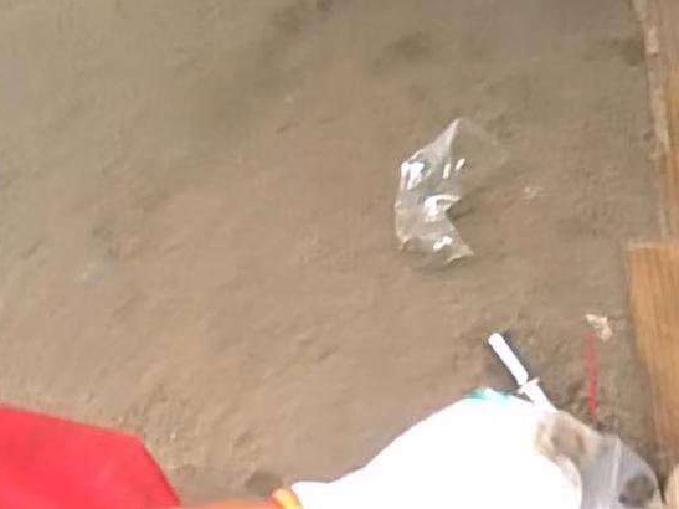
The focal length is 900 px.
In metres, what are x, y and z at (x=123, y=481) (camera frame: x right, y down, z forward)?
(-0.092, 0.096, 0.384)

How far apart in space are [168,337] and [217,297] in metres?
0.04

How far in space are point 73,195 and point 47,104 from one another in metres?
0.07

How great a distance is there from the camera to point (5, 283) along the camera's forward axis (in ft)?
2.12

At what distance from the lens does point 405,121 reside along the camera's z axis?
2.175 ft

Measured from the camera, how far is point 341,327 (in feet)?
2.15

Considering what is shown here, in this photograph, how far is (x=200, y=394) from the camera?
65.1cm

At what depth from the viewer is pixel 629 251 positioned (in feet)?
2.18

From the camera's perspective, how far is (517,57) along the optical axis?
669mm

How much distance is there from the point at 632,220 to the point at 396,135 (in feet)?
0.62

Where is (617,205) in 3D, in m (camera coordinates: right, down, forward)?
(0.209, -0.037, 0.671)

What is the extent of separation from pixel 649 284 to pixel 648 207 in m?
0.06

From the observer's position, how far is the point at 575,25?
26.56 inches

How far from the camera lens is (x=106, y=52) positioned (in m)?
0.65

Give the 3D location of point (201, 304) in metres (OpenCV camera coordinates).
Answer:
(-0.100, 0.036, 0.653)

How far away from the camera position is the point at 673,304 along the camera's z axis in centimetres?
66.0

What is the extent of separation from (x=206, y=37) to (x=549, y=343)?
0.34 m

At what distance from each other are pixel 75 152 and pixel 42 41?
0.268 feet
